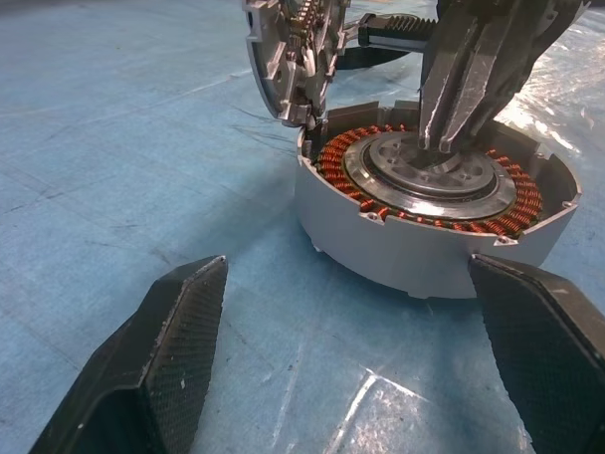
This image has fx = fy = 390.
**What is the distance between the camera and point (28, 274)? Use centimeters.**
12.0

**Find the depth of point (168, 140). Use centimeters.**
19.1

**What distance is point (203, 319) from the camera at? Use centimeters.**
8.8

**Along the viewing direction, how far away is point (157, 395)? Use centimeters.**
6.2

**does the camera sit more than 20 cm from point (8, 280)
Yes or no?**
no

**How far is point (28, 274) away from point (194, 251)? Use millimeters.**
50

